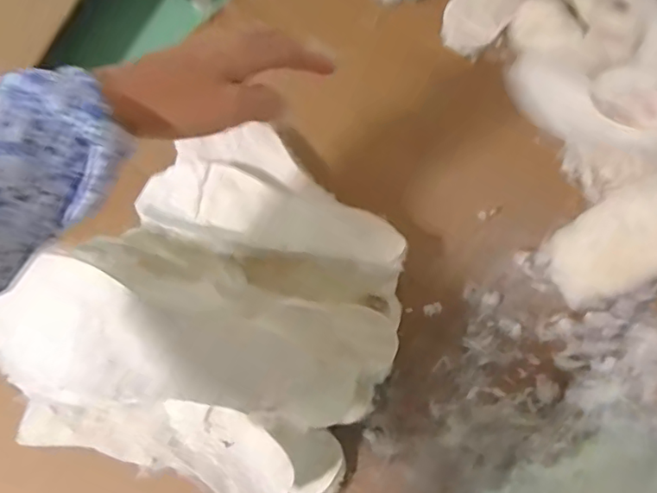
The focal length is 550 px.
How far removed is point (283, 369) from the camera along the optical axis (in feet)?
1.452

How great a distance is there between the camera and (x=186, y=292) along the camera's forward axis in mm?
478

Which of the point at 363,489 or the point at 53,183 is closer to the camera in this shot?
the point at 53,183

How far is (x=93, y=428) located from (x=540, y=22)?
23.60 inches

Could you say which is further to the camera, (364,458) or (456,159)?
(456,159)

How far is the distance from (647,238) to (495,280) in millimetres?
148

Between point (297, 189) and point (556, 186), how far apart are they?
0.272 metres

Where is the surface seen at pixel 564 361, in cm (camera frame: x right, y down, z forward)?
(22.7, 11.1, 49.6)

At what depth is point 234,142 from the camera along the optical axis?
1.965 feet

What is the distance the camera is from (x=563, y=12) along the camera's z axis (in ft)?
1.897

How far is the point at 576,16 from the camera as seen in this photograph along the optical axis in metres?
0.575

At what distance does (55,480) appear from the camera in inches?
19.88

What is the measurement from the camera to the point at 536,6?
1.955 feet

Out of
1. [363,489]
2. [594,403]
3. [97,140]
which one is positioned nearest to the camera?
[97,140]

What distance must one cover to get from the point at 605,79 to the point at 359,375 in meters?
0.325

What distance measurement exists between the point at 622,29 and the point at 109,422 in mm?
605

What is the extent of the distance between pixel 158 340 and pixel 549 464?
0.342 metres

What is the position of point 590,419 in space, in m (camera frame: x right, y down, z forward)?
(0.227, 0.150, 0.443)

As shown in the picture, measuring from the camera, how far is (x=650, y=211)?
0.475 meters

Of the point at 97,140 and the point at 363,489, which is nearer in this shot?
the point at 97,140

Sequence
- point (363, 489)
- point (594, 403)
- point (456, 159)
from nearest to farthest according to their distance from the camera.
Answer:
point (594, 403)
point (363, 489)
point (456, 159)

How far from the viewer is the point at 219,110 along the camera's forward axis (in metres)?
0.312

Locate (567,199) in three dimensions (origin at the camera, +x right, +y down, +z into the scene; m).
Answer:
(0.253, -0.049, 0.553)
